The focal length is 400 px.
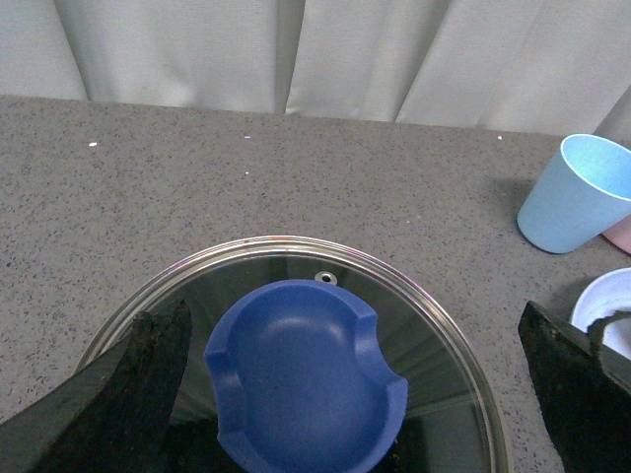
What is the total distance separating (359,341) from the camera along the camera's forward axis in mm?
121

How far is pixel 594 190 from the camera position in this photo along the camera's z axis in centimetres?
28.6

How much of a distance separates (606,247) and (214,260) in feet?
1.211

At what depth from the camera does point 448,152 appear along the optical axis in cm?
42.3

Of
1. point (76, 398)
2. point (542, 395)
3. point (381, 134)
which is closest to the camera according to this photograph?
point (76, 398)

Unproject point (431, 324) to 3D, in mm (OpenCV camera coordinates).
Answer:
(53, 37, 179)

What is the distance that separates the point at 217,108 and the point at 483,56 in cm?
26.9

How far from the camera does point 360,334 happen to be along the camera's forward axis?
4.79 inches

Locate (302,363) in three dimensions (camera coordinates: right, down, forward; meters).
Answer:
(-0.004, 0.036, 0.117)

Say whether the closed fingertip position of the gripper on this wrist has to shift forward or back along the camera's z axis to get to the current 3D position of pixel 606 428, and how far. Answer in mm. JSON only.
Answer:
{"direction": "back", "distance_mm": 29}

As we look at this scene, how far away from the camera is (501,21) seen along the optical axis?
34.7 cm

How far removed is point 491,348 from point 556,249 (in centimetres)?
12.7

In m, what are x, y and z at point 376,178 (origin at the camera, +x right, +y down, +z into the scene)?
(0.058, -0.062, 0.378)

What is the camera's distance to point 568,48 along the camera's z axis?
393 mm

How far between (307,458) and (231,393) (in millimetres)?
26

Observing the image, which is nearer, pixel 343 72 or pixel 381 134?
pixel 343 72

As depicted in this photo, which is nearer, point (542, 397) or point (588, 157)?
point (542, 397)

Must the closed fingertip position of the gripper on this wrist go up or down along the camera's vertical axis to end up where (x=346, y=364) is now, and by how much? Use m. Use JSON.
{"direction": "down", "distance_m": 0.018}

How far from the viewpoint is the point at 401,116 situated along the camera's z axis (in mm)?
437

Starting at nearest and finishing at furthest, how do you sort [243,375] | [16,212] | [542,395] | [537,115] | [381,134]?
[542,395], [243,375], [16,212], [381,134], [537,115]

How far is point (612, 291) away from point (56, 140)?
0.483m

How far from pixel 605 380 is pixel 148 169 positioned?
34.3 cm

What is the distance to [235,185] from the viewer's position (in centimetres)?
34.3

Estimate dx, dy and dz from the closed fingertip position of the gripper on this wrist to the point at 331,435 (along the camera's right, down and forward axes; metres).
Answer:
(-0.006, 0.033, 0.004)

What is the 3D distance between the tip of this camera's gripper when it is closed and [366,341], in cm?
2.3

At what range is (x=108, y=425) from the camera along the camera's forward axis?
0.220 feet

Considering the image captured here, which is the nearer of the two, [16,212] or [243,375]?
[243,375]
